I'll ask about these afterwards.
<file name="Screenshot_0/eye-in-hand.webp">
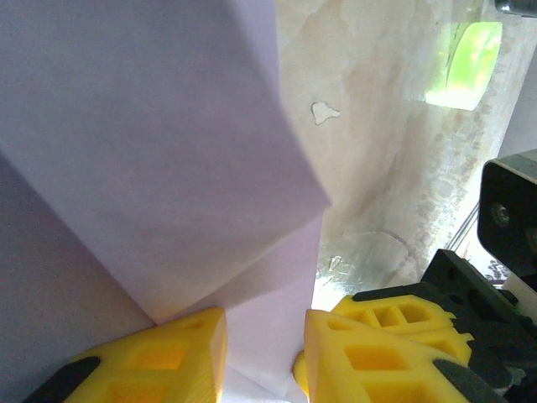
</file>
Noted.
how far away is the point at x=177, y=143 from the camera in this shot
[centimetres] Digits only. 6.6
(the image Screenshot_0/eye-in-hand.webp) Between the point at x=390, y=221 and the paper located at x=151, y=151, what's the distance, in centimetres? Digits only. 15.9
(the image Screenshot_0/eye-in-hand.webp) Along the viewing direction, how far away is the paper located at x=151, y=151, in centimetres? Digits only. 6.2
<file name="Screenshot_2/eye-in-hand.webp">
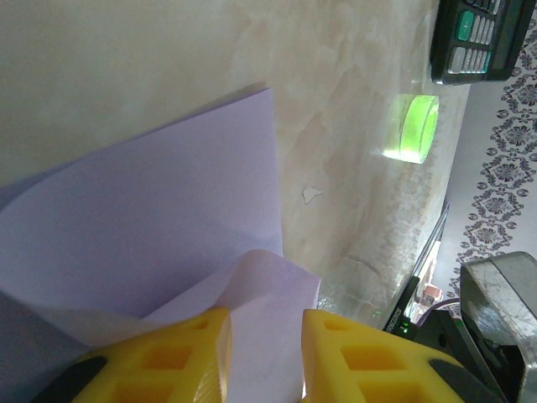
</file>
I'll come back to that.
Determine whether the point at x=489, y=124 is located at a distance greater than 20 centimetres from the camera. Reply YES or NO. YES
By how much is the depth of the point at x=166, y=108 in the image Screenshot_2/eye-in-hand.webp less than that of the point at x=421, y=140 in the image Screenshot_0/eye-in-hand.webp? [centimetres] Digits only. 11.5
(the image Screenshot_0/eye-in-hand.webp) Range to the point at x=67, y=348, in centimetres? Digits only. 6.3
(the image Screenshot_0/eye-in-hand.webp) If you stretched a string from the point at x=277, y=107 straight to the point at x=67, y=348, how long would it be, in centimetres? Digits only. 7.0
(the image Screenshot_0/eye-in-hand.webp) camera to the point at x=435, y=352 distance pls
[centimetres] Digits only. 6.6
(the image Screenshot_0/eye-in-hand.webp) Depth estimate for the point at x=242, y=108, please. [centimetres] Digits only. 7.5
